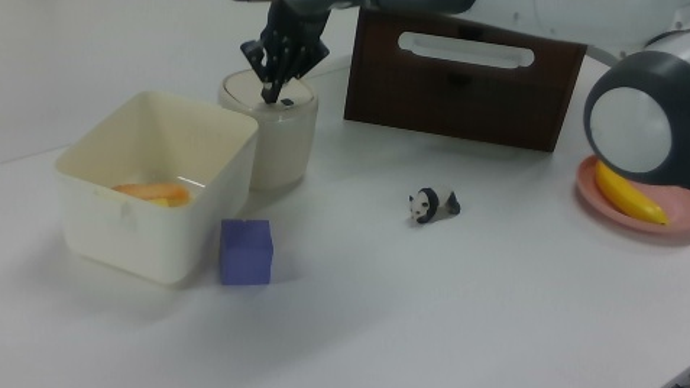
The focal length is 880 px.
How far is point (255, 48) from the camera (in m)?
1.114
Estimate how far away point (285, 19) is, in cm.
107.8
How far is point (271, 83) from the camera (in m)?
1.172
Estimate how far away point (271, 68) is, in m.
1.169
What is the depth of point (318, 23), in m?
1.086
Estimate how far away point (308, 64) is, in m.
1.170
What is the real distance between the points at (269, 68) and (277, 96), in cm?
4.3
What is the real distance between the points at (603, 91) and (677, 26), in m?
0.087
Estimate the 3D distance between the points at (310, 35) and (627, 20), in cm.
46.5
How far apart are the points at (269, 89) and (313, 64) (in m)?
0.066
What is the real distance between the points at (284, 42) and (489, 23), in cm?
37.2
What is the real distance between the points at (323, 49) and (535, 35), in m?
0.419
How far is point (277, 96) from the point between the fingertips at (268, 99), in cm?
1.8
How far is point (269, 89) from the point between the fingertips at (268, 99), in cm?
2.7
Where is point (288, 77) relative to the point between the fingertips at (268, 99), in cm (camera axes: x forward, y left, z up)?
-3.3, -2.8, 2.6
